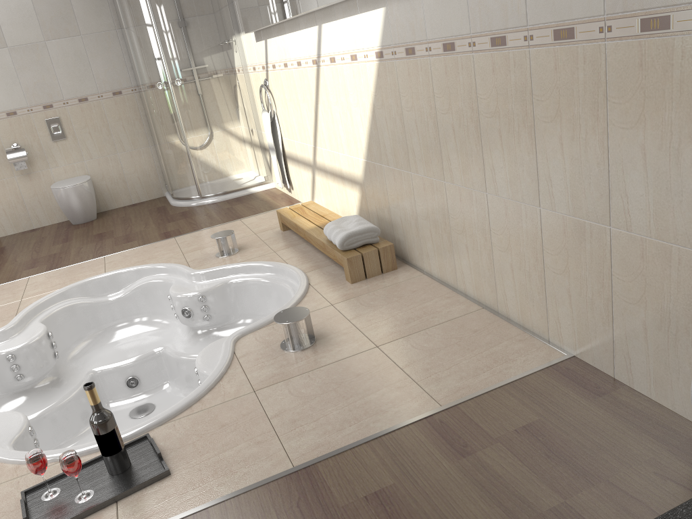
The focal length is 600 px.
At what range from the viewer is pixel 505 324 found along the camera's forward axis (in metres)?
2.32

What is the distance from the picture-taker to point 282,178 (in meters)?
5.02

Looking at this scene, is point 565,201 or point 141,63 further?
point 141,63

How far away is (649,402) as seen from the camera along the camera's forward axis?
1740mm

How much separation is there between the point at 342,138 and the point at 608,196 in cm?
202

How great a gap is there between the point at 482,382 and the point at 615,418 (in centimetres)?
42

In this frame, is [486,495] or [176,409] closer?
[486,495]

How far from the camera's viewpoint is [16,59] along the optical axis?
520 centimetres

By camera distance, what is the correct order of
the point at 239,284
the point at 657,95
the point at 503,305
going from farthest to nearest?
the point at 239,284 → the point at 503,305 → the point at 657,95

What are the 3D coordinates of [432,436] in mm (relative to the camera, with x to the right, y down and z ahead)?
(256, 522, 1769)

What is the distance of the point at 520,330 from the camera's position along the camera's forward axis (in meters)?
2.25

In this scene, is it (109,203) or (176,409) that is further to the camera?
(109,203)

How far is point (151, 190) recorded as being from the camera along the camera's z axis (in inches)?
232

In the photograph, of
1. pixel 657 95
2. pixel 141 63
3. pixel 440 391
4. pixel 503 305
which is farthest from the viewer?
pixel 141 63

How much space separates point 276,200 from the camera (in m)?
4.94

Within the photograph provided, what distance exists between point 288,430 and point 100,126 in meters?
4.58

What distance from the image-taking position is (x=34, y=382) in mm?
3283

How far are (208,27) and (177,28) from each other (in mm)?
248

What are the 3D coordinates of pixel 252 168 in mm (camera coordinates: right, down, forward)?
(-833, -809, 5336)

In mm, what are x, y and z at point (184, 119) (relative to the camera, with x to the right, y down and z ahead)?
(-1367, -1179, 5063)

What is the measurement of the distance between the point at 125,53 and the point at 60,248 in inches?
77.8

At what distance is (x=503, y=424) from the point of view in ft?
5.79

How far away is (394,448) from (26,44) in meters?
5.12
